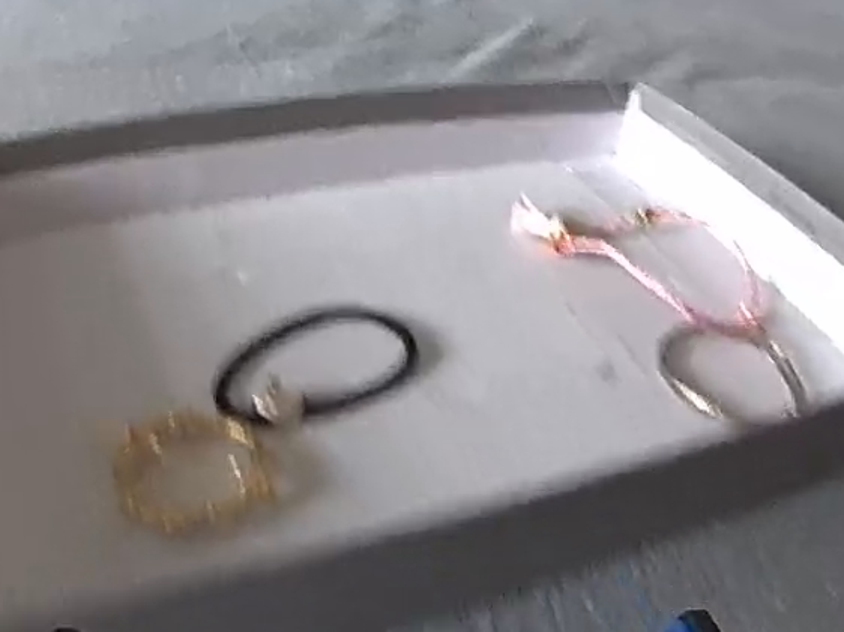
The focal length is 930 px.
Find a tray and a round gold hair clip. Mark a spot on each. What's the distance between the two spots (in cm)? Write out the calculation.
Tray: at (71, 287), depth ≈ 27.4 cm
Round gold hair clip: at (188, 430), depth ≈ 22.3 cm
Difference across the image ≈ 6.5 cm
Depth difference = 27.4 - 22.3 = 5.1 cm
Distance = sqrt(difference across the image^2 + depth difference^2) = sqrt(6.5^2 + 5.1^2) = 8.3 cm
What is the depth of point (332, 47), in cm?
47.1
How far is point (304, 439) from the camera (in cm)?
23.4
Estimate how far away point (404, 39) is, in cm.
49.1
